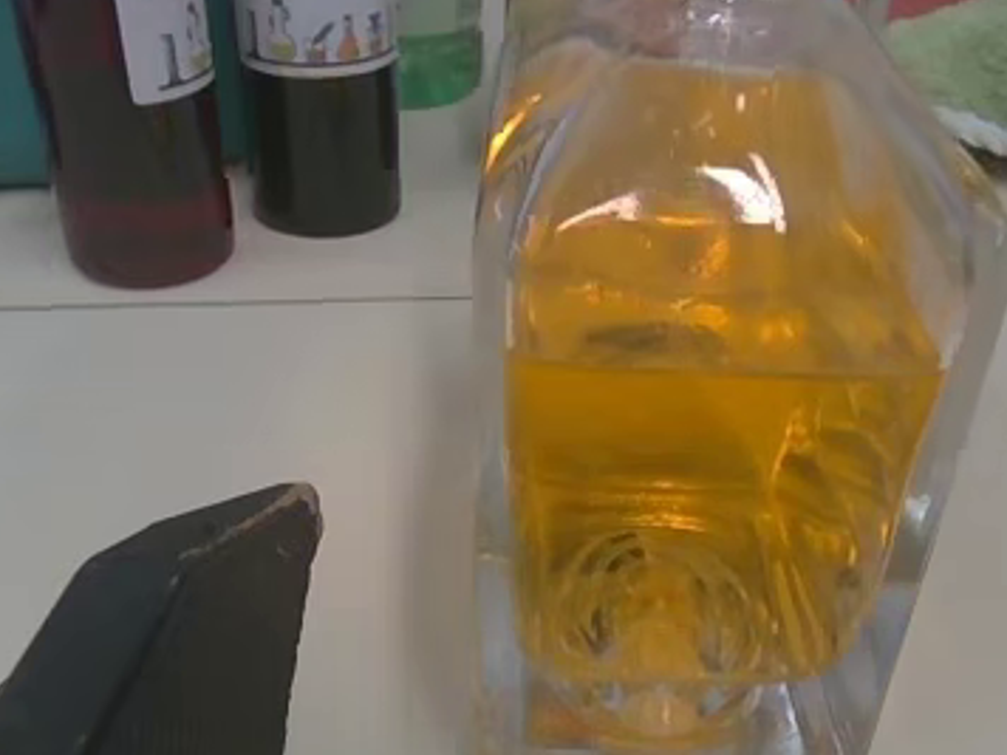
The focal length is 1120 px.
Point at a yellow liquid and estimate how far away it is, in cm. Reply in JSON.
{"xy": [722, 360], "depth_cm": 11.4}
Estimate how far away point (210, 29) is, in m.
0.259
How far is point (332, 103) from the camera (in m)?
0.264
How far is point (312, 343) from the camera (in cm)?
24.5
